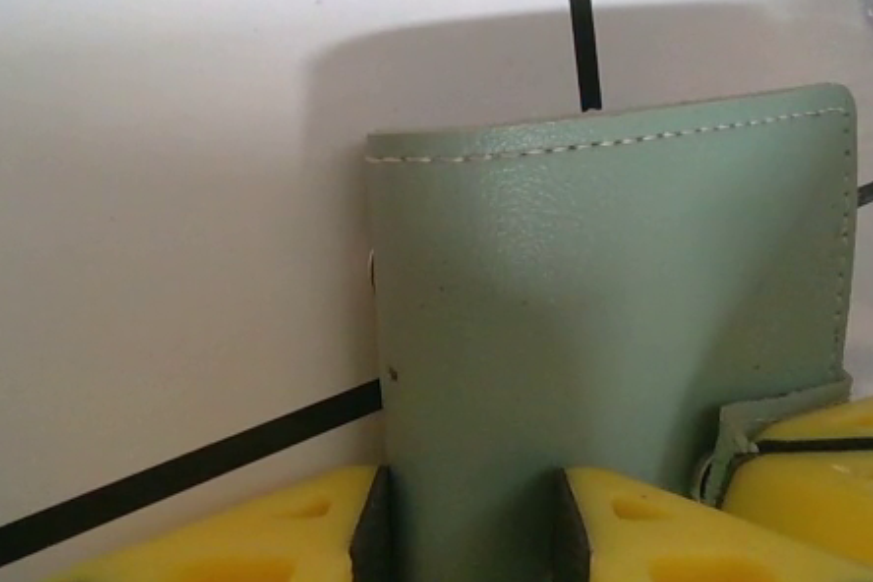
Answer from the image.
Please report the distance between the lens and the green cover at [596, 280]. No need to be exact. About 9 centimetres.
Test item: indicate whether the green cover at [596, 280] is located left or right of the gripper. Right.
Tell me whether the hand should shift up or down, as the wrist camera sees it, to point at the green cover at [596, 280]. Up.
